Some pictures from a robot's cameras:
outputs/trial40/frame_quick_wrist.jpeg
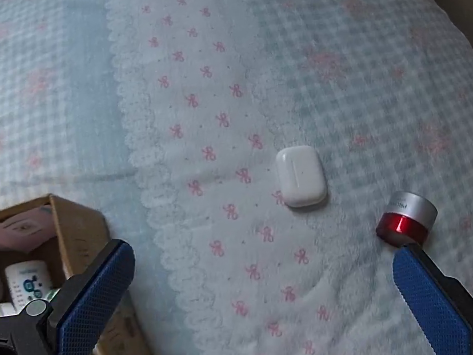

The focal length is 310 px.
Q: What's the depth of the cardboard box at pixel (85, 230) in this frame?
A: 216 millimeters
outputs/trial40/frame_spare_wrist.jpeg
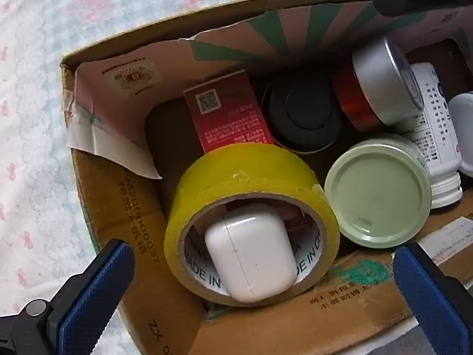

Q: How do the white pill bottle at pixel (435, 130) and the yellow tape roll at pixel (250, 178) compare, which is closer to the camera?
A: the yellow tape roll
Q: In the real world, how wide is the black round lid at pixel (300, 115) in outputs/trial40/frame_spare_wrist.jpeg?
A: 45 millimeters
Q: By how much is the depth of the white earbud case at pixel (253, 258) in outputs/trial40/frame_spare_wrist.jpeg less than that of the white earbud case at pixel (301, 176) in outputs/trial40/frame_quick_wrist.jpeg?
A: 132 millimeters
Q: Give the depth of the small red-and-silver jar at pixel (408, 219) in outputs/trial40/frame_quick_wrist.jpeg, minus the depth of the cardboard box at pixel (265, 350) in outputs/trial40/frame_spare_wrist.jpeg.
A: 122 millimeters
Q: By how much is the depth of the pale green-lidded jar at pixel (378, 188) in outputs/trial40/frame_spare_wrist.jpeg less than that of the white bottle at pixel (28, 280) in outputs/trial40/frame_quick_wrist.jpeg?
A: 27 millimeters
